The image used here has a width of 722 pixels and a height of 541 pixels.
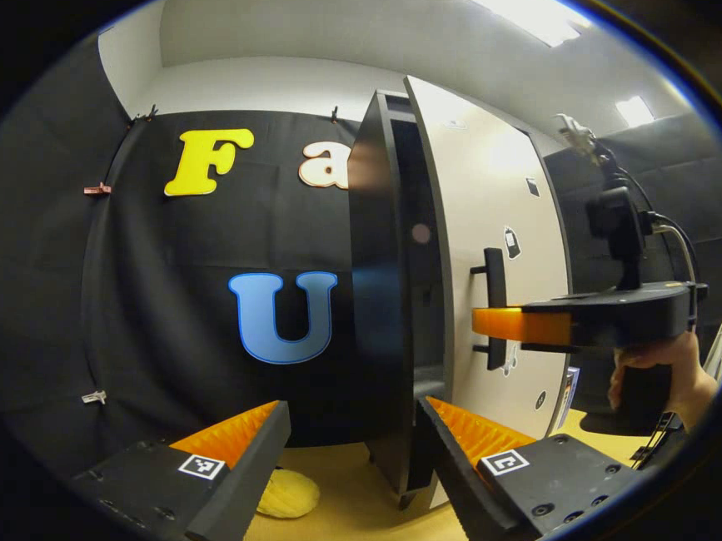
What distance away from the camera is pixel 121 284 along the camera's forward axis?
0.57 m

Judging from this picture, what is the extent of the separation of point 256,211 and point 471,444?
82.1cm

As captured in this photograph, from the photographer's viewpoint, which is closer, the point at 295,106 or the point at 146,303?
the point at 146,303

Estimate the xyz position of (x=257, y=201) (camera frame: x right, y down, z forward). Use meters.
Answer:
(-0.321, -0.250, 0.766)

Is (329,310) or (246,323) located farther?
(329,310)

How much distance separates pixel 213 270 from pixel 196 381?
39.0 cm

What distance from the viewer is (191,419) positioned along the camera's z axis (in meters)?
0.59

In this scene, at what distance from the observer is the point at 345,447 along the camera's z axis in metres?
0.71

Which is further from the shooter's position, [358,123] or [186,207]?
[358,123]

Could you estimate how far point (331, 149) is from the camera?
3.007 ft

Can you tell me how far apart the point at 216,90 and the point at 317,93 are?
1.659 ft

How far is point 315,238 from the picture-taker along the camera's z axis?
2.653ft

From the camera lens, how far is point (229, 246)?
70.7 centimetres

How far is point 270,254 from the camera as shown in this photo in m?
0.75

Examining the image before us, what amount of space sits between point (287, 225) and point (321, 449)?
2.763 ft

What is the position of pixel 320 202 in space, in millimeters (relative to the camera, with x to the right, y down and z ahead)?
(-132, -254, 844)

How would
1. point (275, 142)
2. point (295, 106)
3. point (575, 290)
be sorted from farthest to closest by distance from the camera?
1. point (575, 290)
2. point (295, 106)
3. point (275, 142)

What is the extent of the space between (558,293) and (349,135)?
981mm

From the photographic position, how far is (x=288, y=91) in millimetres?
984

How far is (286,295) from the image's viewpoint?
2.431 ft

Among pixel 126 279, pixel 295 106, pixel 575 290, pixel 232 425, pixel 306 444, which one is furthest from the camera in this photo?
pixel 575 290

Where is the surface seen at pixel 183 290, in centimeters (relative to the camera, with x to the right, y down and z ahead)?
(-50.8, 6.1, 64.2)

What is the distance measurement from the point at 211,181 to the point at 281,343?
62.2 cm
